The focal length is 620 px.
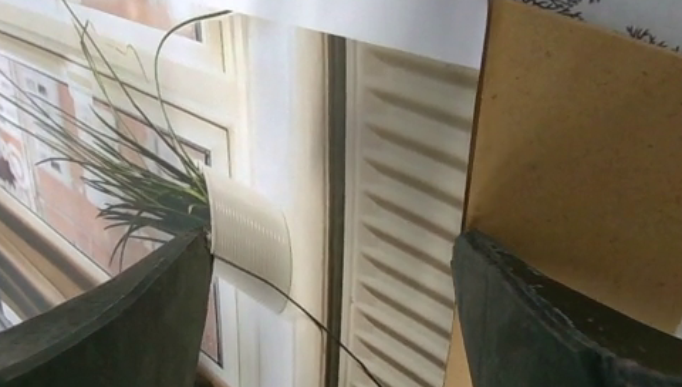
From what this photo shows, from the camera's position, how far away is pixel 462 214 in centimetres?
15.2

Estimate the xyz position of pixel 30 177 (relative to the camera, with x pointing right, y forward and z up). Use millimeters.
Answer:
(-188, 368, 10)

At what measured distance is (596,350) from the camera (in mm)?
76

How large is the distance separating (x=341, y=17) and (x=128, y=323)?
0.326 ft

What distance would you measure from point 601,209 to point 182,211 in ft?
0.557

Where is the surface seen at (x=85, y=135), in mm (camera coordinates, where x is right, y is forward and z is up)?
(-123, 293, 28)

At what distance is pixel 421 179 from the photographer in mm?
158

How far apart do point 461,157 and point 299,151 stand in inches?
2.26

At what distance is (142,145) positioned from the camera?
0.256m

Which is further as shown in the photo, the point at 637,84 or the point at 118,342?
the point at 637,84

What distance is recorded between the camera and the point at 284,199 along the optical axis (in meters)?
0.200

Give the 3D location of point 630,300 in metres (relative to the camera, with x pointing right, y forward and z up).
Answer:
(0.060, 0.129, -0.022)

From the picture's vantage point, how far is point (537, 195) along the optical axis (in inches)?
5.36

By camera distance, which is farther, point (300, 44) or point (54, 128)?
point (54, 128)

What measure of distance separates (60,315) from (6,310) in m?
0.472

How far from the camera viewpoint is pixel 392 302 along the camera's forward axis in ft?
0.589

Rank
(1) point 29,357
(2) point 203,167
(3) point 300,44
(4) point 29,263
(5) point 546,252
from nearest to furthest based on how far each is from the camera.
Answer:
(1) point 29,357 → (5) point 546,252 → (3) point 300,44 → (2) point 203,167 → (4) point 29,263

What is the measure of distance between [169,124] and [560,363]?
188mm

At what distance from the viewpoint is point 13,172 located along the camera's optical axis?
15.30 inches

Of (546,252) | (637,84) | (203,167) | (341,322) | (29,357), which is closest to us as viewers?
(29,357)

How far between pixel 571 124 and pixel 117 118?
20.3 cm

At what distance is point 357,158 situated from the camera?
172mm

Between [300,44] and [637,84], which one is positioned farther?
[300,44]
